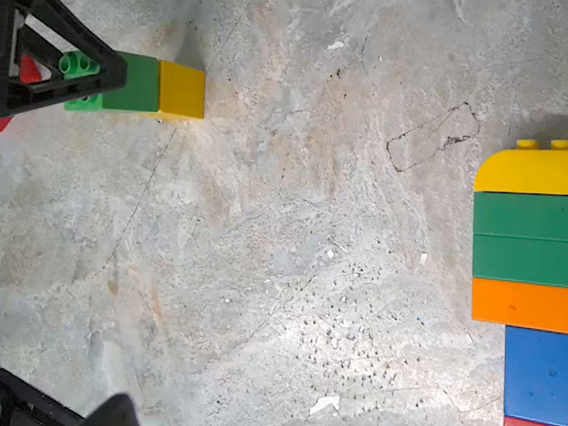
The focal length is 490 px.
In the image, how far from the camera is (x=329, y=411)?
0.31m

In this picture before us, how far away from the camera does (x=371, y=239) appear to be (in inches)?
11.43

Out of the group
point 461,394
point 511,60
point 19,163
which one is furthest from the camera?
point 19,163

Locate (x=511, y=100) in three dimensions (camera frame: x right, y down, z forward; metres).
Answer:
(0.123, -0.056, 0.243)

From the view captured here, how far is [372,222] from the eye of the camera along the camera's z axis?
0.948 ft

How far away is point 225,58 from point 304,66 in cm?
6.4

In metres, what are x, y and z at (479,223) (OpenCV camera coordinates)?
(0.095, 0.005, 0.226)

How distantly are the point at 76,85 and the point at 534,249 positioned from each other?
24.1cm

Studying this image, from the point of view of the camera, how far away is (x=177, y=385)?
0.37 m

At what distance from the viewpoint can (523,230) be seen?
0.21 metres

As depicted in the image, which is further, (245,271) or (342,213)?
(245,271)

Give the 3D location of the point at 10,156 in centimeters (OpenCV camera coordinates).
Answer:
(-22.6, -4.9, 46.2)

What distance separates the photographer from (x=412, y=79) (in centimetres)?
27.1

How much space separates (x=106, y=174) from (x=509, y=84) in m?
0.30

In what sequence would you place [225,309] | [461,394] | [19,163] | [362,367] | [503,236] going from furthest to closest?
[19,163], [225,309], [362,367], [461,394], [503,236]

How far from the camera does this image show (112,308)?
40.3 cm

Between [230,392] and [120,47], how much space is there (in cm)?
25.1

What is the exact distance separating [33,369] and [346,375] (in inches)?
10.79

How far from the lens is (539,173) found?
0.21m

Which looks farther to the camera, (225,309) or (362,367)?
(225,309)

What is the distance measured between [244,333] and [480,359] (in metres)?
0.15

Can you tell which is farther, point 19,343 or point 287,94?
point 19,343

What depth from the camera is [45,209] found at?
17.30 inches
